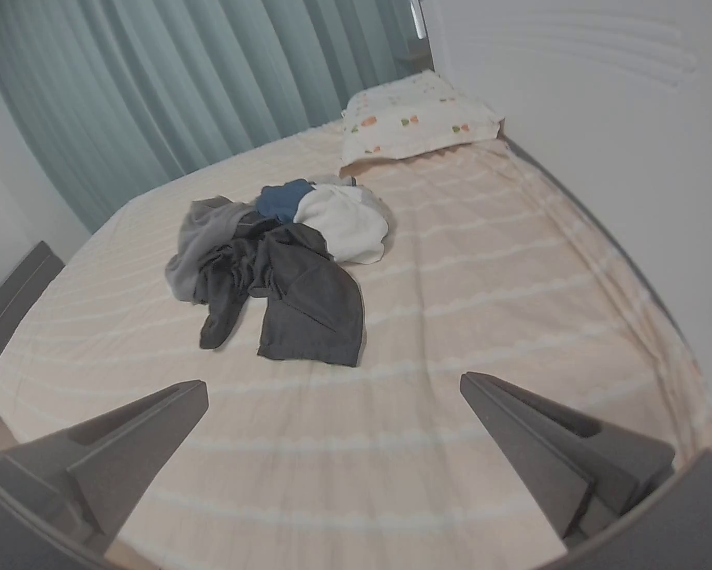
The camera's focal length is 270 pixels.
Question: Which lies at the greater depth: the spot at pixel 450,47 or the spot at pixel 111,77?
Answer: The spot at pixel 111,77

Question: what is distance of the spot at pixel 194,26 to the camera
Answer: 0.875 m

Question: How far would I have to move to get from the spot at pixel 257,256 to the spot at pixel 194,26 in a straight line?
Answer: 1.552 m

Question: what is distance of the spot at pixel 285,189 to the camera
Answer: 0.493 m

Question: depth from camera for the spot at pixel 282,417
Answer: 0.301 m

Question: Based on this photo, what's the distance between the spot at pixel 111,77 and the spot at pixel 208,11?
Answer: 0.848 m

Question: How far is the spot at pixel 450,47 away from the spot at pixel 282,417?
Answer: 1.037 m

